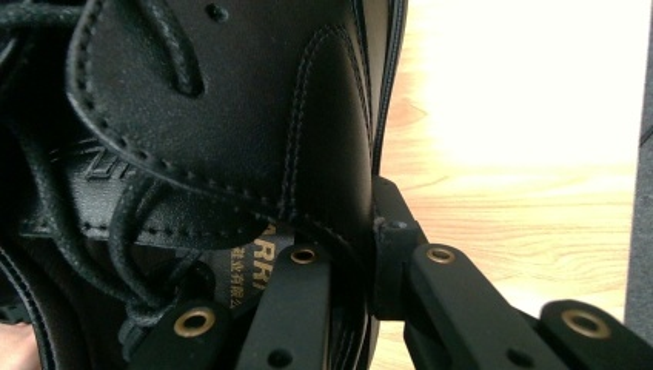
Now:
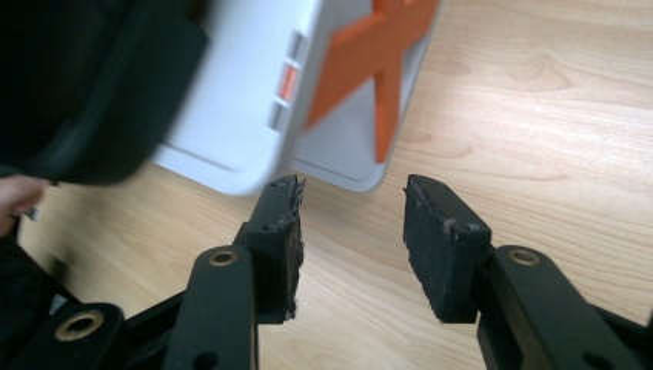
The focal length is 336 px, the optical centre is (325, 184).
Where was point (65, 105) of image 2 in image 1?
moved
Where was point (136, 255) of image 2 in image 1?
hidden
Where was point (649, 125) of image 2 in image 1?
[485, 128]
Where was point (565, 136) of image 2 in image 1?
[441, 149]
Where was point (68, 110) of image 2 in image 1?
moved
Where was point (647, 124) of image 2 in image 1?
[484, 128]
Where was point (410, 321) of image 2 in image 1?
hidden
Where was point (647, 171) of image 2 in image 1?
[495, 158]
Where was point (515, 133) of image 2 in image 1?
[409, 156]
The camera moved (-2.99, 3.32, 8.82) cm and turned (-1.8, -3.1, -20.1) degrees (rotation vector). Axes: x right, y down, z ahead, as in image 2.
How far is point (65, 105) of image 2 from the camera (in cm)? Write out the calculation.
In image 1: it moved, so can't triangulate
Depth ≈ 12.7 cm
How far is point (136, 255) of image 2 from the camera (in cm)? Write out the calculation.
In image 1: hidden, so can't triangulate
Depth ≈ 42.2 cm
